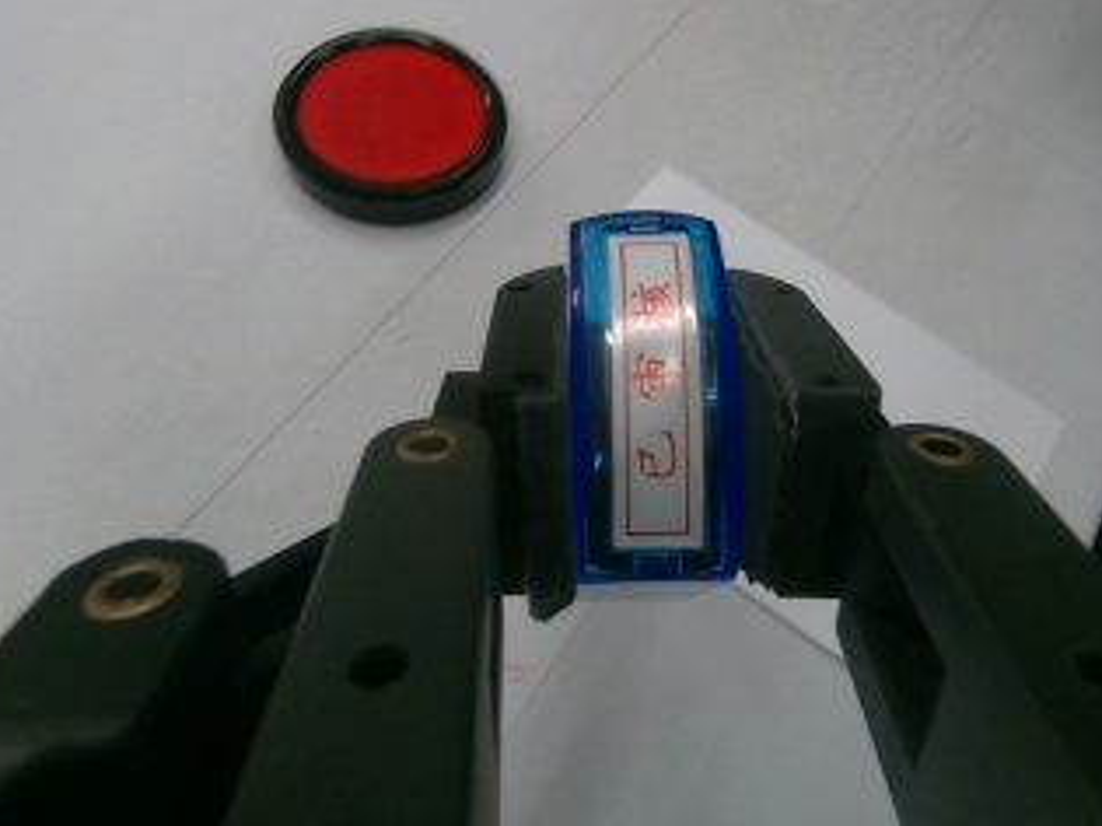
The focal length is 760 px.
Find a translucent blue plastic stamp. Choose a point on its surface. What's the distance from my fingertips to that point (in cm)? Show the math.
Where the fingertips would meet: pixel (624, 373), depth: about 10.8 cm
Translucent blue plastic stamp: pixel (655, 393), depth: about 10.1 cm
Forward = object depth - fingertip depth = 10.1 - 10.8 = -0.7 cm
Right of the fingertips: about 0.4 cm
Down from the fingertips: about 0.3 cm
Straight-line distance = sqrt(forward^2 + right^2 + down^2) = sqrt((-0.7)^2 + 0.4^2 + 0.3^2) = 0.9 cm
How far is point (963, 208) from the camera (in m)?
0.26
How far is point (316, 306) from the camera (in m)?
0.21
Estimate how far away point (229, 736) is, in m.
0.06
